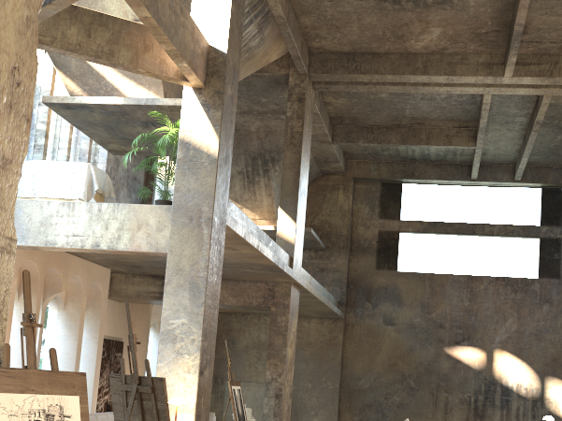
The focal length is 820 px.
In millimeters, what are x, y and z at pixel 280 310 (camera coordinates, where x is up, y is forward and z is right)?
(-2269, 18596, -20)

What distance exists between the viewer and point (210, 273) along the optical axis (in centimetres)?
1163

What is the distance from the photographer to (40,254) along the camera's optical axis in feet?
51.5

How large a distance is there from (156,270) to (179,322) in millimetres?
7225

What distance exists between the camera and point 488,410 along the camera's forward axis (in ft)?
86.0

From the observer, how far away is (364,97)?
22497mm

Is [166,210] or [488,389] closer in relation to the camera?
[166,210]

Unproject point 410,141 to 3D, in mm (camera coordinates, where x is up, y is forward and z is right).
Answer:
(2024, 24474, 3861)

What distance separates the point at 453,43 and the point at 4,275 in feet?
49.8

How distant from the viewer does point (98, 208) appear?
12.4 m

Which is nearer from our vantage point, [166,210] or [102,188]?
[166,210]

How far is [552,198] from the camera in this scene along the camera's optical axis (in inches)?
1076

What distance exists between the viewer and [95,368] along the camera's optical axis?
18.2 m

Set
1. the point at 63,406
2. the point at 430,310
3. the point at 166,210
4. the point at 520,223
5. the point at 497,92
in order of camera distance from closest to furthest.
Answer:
1. the point at 63,406
2. the point at 166,210
3. the point at 497,92
4. the point at 430,310
5. the point at 520,223

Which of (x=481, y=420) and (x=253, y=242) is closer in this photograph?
(x=253, y=242)

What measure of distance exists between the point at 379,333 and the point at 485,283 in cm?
394

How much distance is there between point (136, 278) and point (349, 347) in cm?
1034

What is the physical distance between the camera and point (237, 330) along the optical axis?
28033 millimetres

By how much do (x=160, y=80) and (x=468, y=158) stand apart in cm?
1485

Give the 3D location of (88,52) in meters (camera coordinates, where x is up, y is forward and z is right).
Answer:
(2.09, 11.34, -2.56)

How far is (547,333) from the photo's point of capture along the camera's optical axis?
26390mm

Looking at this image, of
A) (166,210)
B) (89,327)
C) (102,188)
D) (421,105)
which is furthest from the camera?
(421,105)

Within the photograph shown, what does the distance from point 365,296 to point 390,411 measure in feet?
13.0
